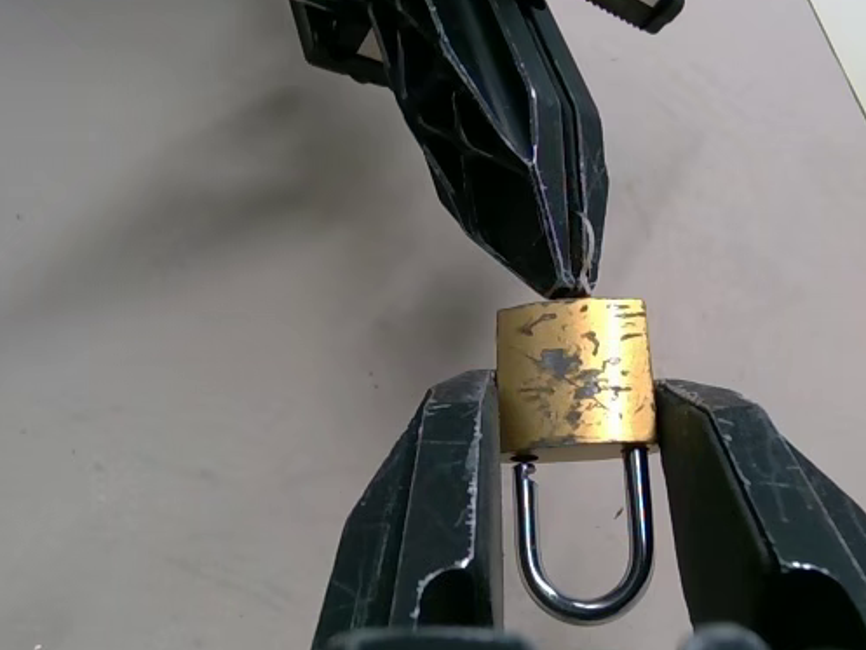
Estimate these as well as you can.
Input: wondering how long the scratched brass padlock at (575, 389) is
(A) 2.3 centimeters
(B) 1.1 centimeters
(C) 4.9 centimeters
Output: (C)
Input: Planning a pinch grasp on the scratched brass padlock at (575, 389): how wide is it?
Output: 2.1 centimeters
